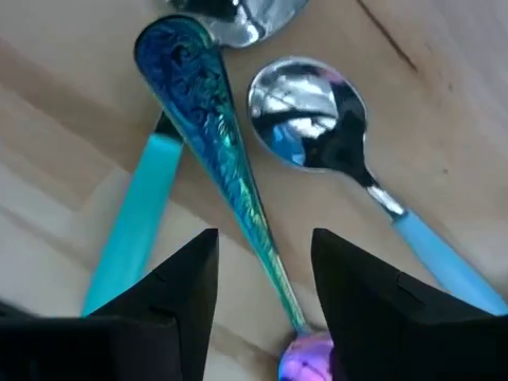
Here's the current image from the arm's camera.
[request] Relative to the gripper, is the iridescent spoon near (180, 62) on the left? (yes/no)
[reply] yes
